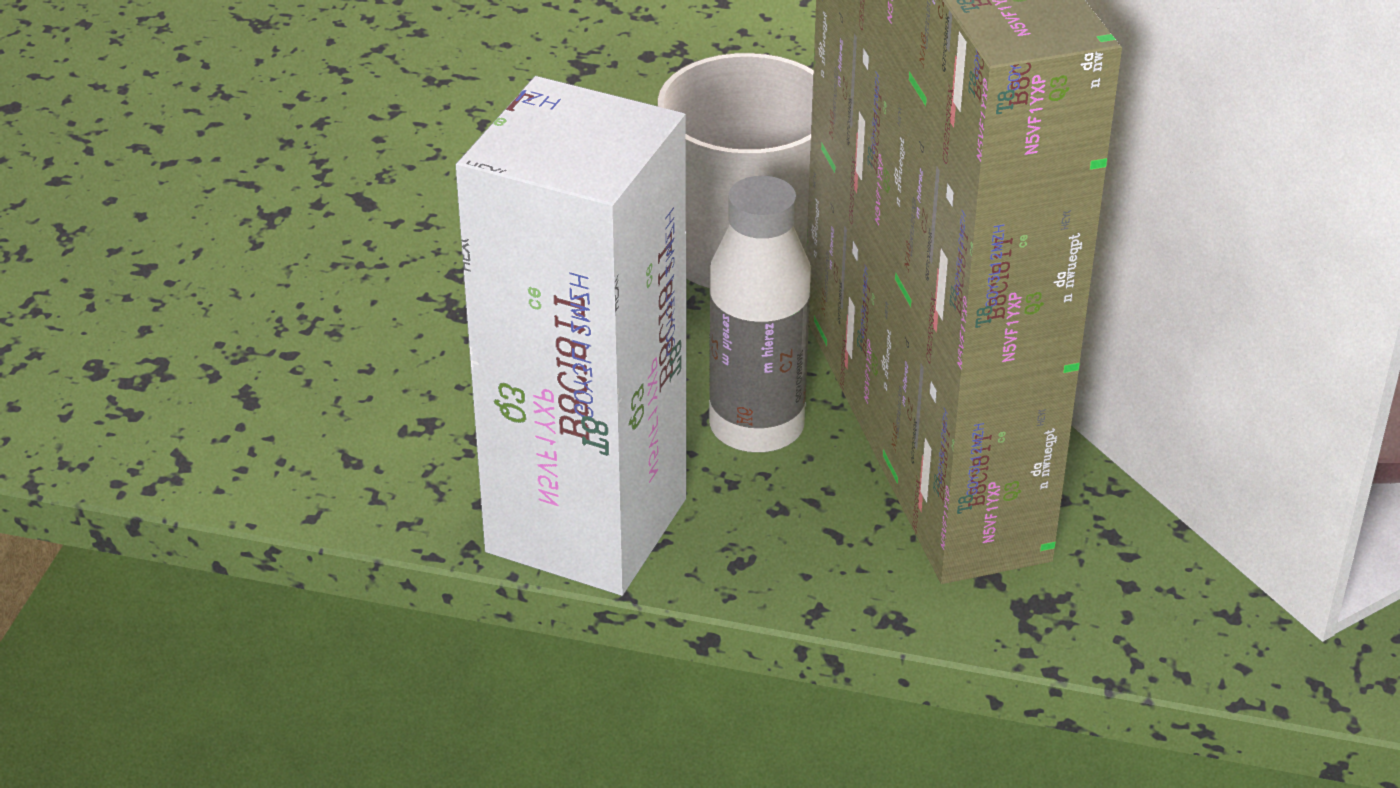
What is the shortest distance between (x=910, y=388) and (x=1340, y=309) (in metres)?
0.197

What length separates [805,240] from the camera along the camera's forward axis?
4.070 feet

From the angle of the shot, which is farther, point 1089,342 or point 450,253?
point 450,253

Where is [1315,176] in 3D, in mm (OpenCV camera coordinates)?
(242, -86, 957)

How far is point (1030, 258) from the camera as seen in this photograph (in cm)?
97.7

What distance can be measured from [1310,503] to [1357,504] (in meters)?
0.028

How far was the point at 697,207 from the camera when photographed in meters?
1.222

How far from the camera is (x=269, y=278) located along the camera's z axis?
49.46 inches

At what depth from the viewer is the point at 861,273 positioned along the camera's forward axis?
1.120 m

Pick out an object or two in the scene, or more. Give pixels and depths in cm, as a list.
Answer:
- bottle [759,320]: 110.3 cm

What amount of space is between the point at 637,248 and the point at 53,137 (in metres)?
0.508

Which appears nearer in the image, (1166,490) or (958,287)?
(958,287)

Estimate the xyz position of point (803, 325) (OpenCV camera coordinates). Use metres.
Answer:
(0.048, -0.032, 1.120)

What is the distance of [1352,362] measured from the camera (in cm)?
97.8

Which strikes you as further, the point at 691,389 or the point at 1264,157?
the point at 691,389

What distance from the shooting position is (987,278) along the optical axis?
38.48 inches

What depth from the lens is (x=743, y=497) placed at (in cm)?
113.1

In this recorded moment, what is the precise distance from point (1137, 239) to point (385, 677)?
113.1 centimetres
